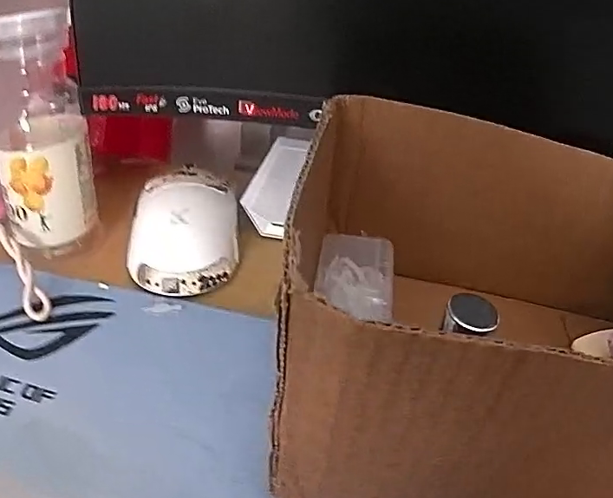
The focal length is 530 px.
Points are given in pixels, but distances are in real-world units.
The vector from point column 479, row 333 to point column 213, row 451 has a length of 115 mm.
The estimated depth of point column 244, row 386 from the camera is 232 mm.
Point column 74, row 114 is at a depth of 266 mm.
Seen from the camera, point column 213, row 451 lies at a depth of 202 mm.
Taking depth into account, point column 188, row 484 and point column 397, row 253 are 164 mm apart.
The Euclidean distance from point column 244, row 386 to point column 74, row 114 measures 172 mm.
In terms of distance to the camera, between point column 188, row 484 and point column 397, row 253 the larger belongs to point column 397, row 253.
Ranking point column 479, row 333 and point column 255, row 345 by depth, the farther comes out as point column 255, row 345.
